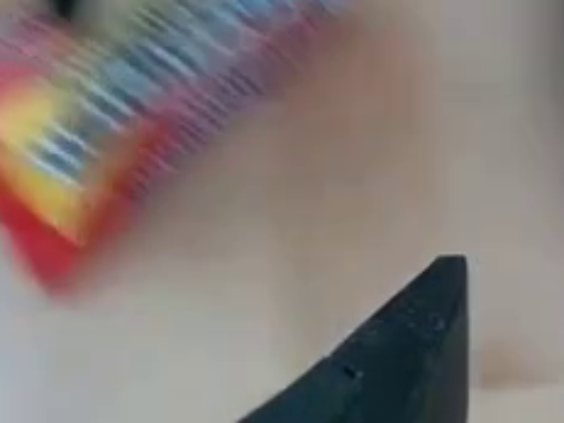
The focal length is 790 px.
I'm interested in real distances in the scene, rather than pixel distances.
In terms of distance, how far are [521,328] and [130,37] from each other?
139 millimetres

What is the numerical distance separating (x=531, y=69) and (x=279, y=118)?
80 mm

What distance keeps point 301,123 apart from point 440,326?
17.2 cm

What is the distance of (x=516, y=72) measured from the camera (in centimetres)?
23.5

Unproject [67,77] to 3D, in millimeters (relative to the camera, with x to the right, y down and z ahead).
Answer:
(-59, -39, 246)

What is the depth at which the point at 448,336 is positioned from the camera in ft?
0.261

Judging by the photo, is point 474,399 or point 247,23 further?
point 247,23

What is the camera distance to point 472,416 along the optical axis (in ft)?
0.627

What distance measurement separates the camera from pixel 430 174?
0.741ft

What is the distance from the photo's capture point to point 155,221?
9.65 inches

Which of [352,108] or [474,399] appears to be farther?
[352,108]

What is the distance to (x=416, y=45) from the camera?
24.9cm

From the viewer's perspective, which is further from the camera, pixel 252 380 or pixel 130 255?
pixel 130 255

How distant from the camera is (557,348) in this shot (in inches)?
7.56

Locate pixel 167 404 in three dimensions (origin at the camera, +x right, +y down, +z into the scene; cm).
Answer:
(-2.7, 4.9, 21.7)

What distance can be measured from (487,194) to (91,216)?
112 millimetres

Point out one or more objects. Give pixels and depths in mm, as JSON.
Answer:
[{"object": "red packet", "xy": [115, 18], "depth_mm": 246}]

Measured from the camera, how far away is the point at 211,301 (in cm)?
22.7
